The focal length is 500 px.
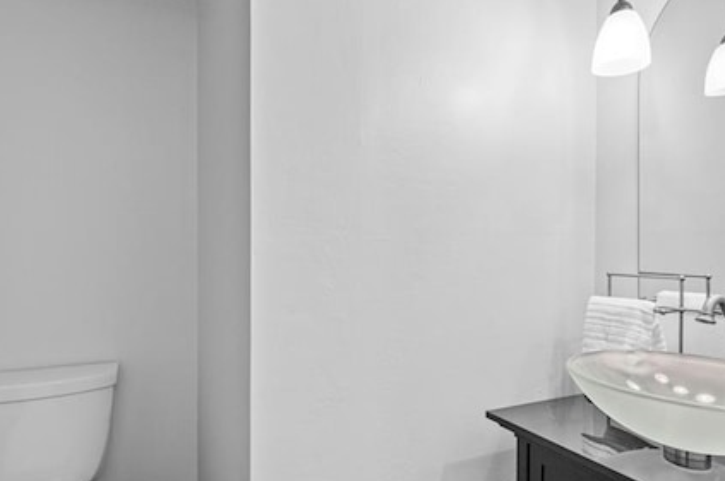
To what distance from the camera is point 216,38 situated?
59.1 inches

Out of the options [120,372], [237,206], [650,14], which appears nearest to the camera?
[237,206]

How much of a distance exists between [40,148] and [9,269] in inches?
17.0

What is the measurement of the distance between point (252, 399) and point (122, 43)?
4.68 ft

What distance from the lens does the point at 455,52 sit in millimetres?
1388

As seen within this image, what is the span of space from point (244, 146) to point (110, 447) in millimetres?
1322

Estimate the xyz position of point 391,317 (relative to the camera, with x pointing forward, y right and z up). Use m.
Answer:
(1.29, 0.07, -0.20)

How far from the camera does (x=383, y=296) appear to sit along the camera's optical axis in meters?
1.27

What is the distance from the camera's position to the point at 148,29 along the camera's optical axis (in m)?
1.81

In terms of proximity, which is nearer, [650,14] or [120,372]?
[650,14]

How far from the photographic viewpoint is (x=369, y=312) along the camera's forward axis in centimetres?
125

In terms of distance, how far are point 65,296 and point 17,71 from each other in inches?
31.4

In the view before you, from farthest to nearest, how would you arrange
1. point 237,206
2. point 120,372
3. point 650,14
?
point 120,372 > point 650,14 > point 237,206

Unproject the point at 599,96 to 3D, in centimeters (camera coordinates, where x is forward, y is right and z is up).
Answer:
(164, 74, 46)

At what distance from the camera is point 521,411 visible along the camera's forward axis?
125cm

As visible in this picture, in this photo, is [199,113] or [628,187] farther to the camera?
[199,113]

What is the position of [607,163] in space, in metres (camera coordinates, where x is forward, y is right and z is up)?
(1.61, 0.75, 0.24)

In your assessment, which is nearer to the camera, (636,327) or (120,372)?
(636,327)

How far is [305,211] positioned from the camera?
1.16m

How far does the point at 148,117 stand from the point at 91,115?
195mm

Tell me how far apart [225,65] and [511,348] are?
1.15 metres

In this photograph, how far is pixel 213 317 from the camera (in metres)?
1.58

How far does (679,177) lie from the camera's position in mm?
1432
